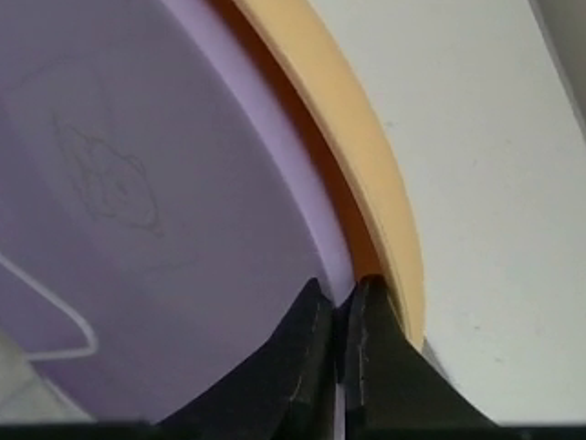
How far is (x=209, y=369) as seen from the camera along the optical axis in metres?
0.20

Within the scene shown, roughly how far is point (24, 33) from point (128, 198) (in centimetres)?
4.4

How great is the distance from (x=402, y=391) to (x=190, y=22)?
0.226 feet

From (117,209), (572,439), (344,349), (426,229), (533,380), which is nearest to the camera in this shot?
(572,439)

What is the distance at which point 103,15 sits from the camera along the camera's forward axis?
150 millimetres

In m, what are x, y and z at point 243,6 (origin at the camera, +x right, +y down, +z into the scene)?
(-0.008, -0.034, 0.114)

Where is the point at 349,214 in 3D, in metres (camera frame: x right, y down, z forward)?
(0.010, -0.001, 0.130)

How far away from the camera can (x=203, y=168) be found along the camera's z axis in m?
0.16

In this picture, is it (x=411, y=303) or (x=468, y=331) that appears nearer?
(x=411, y=303)

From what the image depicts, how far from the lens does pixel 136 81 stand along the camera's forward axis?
0.16 meters

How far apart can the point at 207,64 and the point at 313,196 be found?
2.8cm

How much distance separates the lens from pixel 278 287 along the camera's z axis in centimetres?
16.4

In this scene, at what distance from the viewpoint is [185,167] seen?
0.536 ft

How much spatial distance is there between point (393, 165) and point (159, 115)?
0.05 metres

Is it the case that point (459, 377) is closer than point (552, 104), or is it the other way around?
point (459, 377)

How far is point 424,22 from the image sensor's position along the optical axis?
402 millimetres

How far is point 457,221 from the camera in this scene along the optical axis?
412 mm

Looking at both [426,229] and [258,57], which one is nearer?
[258,57]

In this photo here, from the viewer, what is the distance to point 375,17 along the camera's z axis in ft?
1.26

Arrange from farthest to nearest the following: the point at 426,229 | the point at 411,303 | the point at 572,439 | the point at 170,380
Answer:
the point at 426,229 > the point at 170,380 > the point at 411,303 > the point at 572,439

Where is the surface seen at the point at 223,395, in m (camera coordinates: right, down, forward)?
(-0.008, 0.021, 0.088)

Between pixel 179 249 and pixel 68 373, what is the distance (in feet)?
0.31

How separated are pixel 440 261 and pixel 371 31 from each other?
13.4 cm
